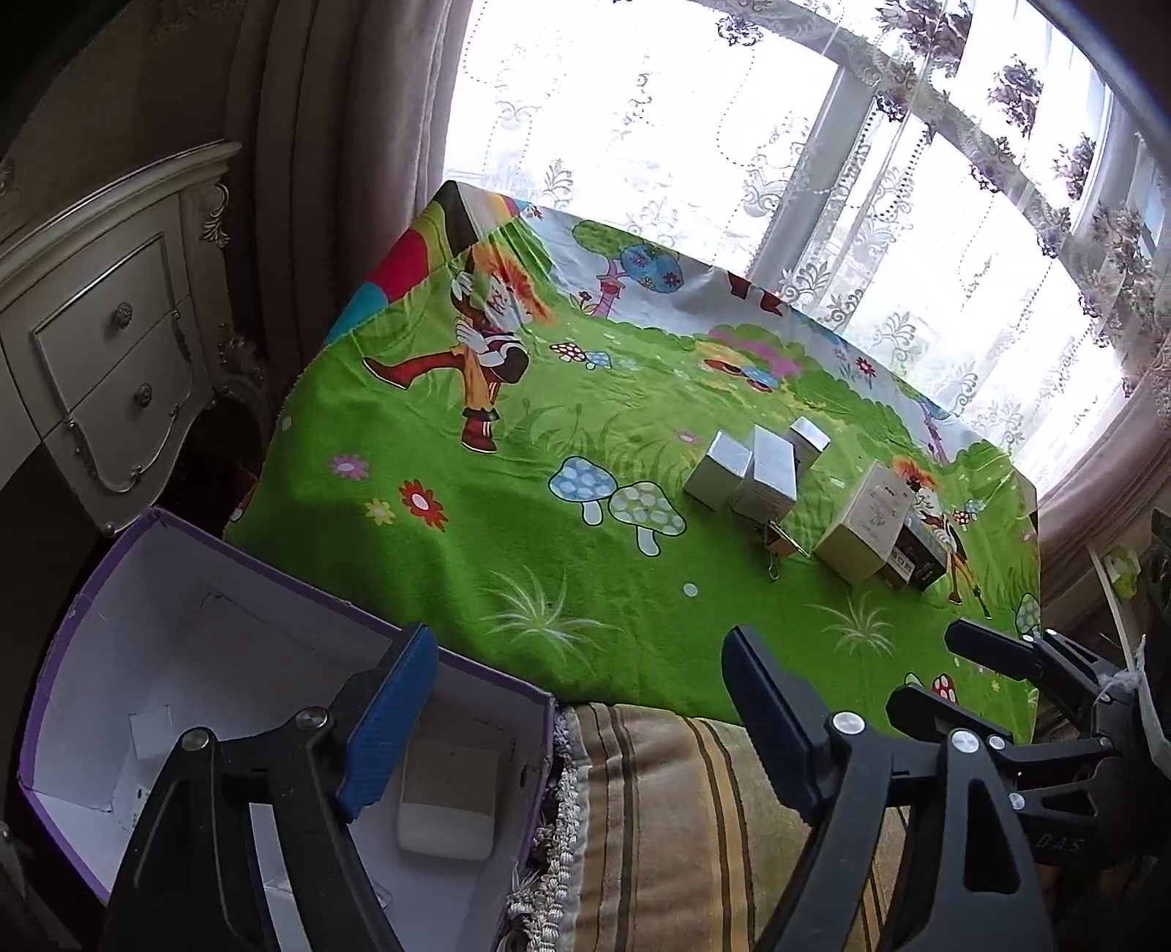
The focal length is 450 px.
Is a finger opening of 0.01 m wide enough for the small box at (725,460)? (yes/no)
no
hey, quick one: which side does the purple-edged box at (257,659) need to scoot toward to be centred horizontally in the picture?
right
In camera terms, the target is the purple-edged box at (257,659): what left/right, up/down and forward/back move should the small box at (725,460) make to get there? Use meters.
0.354 m left, 0.151 m down, 0.050 m back
